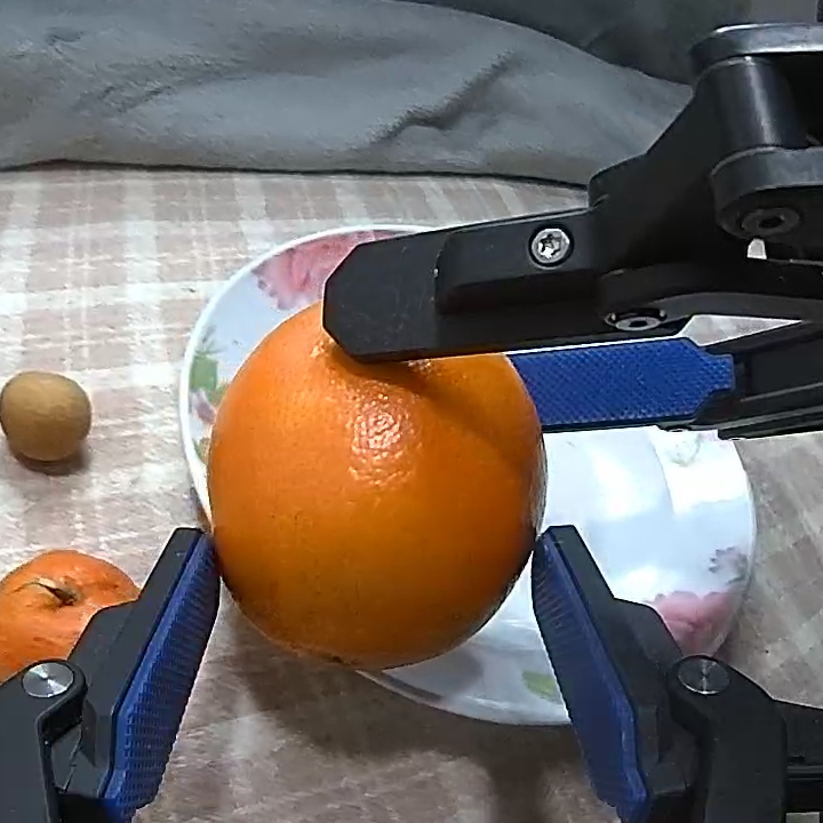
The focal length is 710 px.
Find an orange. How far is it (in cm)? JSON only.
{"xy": [374, 500], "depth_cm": 10.4}
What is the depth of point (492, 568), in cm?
11.1
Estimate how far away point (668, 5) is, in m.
0.385
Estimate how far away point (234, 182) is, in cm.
30.4
